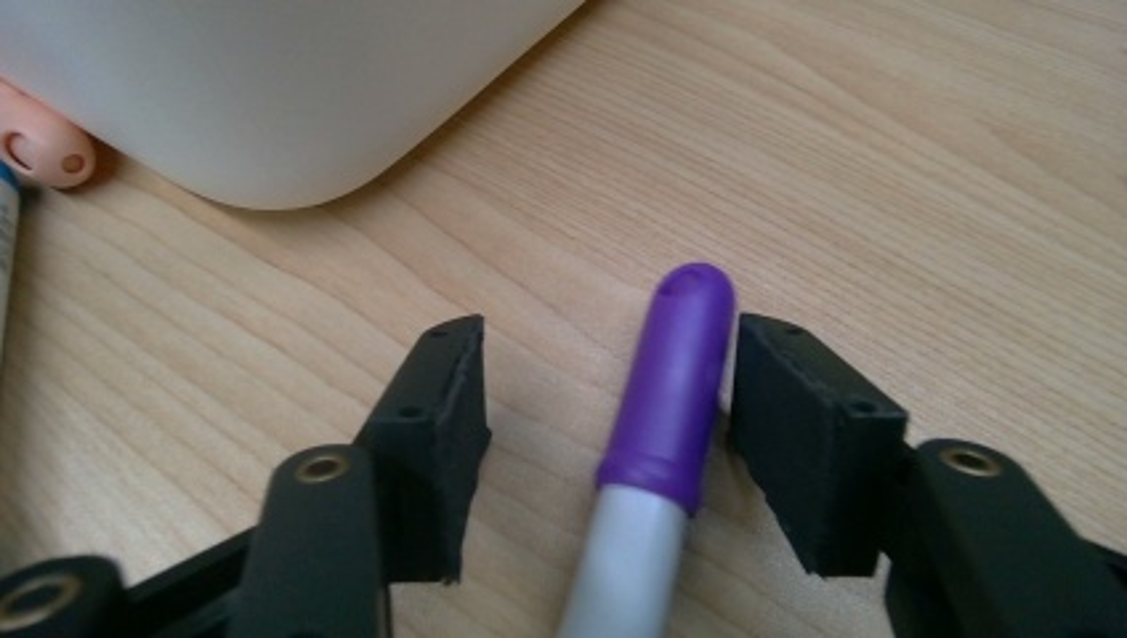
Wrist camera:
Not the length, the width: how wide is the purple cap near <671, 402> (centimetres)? About 1.3 centimetres
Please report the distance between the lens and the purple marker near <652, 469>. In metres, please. About 0.081 metres
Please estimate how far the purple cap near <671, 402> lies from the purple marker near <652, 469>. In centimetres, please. About 1.1 centimetres
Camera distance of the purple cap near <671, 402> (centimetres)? About 8.6 centimetres
